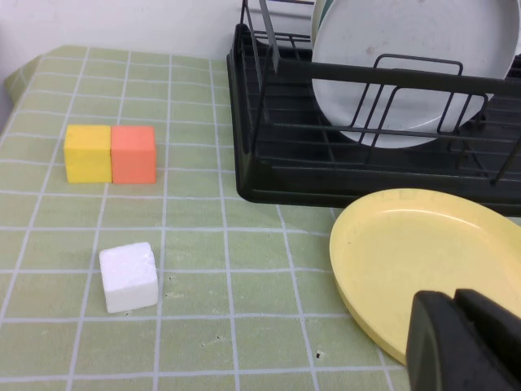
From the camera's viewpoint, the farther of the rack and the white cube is the rack.
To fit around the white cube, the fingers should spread 3.5 cm.
